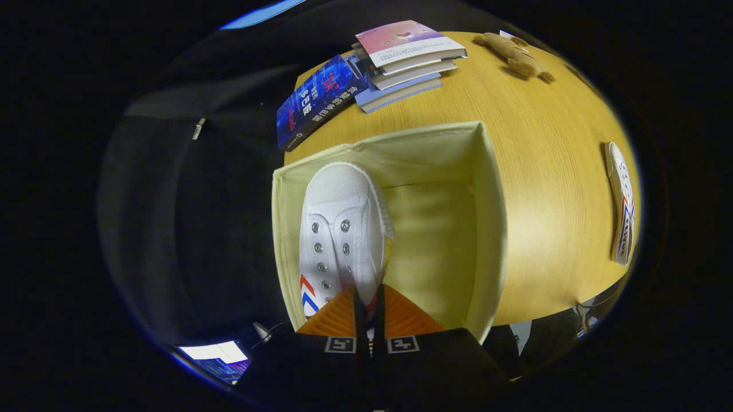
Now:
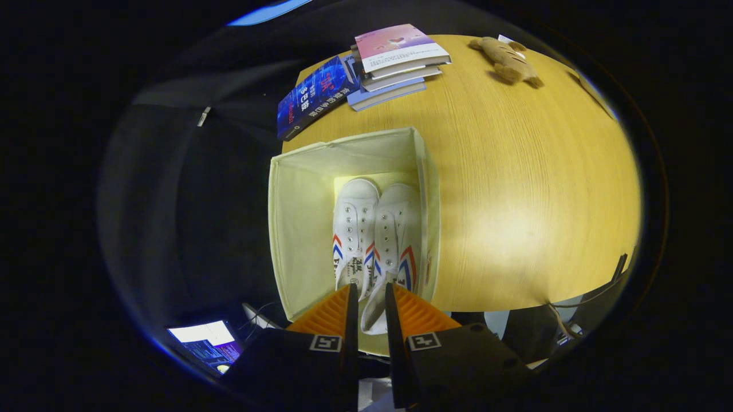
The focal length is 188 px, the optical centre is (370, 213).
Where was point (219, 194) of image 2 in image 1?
[220, 211]
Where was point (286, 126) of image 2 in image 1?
[287, 134]
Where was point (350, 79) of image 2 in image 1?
[357, 77]
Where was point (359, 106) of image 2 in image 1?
[369, 106]
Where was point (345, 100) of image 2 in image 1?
[352, 101]
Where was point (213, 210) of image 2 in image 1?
[214, 229]
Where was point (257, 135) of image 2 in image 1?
[256, 147]
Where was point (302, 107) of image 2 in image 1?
[304, 112]
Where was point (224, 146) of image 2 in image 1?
[222, 160]
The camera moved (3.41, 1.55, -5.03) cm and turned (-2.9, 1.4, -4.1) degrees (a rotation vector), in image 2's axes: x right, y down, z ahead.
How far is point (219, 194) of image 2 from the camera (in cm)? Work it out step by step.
In image 1: (220, 211)
Lens distortion: too large to triangulate
Estimated depth ≈ 61.4 cm
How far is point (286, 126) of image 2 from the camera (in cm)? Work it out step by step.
In image 1: (287, 134)
Lens distortion: too large to triangulate
Estimated depth ≈ 41.6 cm
